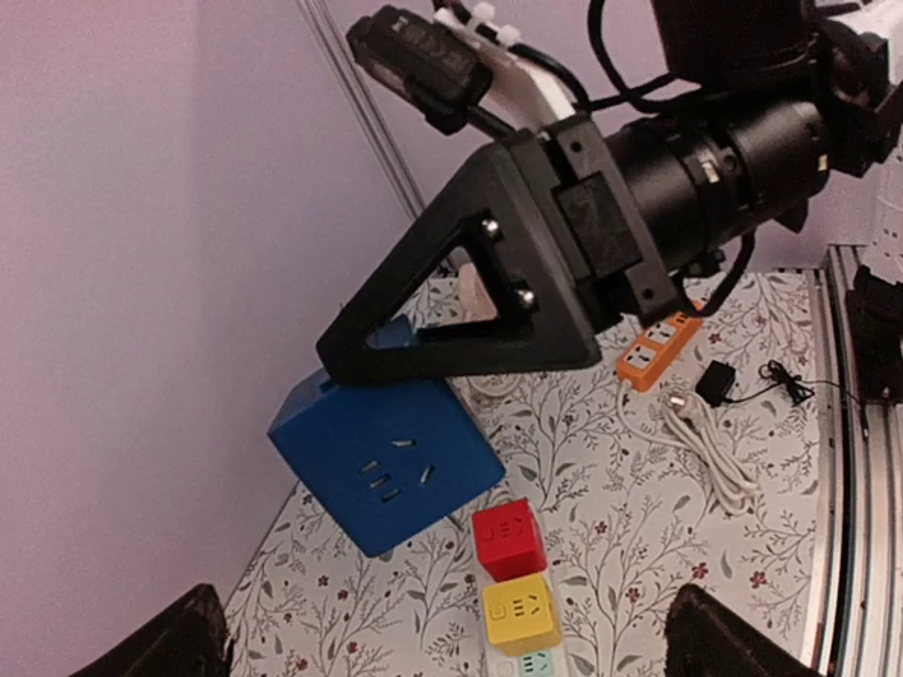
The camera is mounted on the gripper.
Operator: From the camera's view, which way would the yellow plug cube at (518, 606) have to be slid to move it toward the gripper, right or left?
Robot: left
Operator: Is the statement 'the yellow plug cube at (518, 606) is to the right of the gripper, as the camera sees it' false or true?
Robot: true
